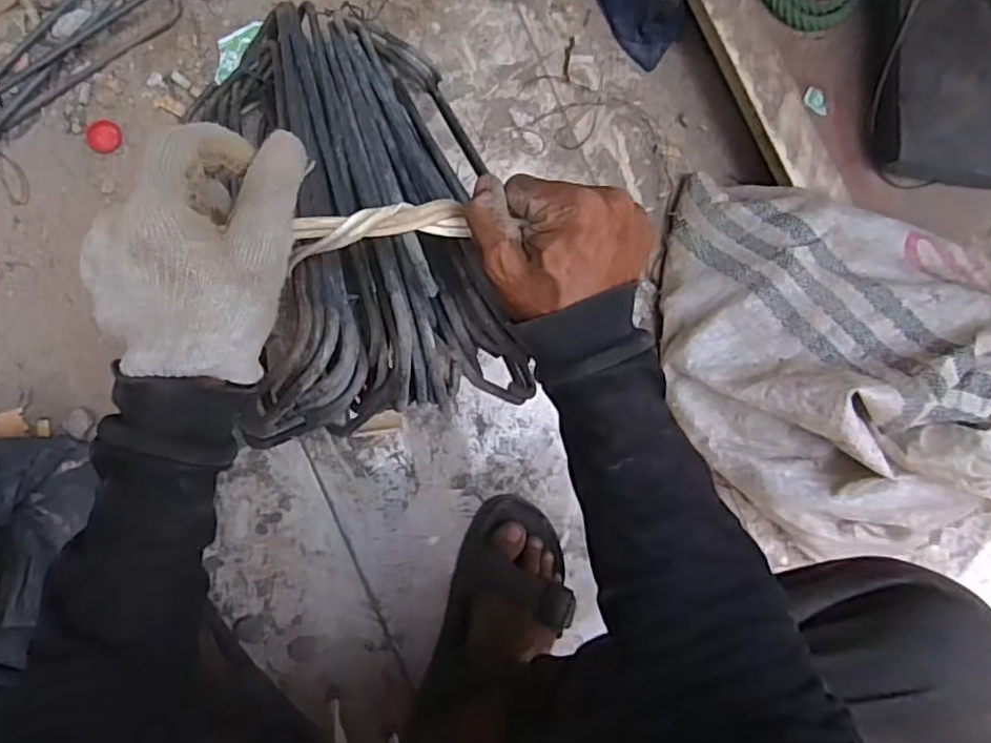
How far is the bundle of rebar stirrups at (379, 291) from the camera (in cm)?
50.3
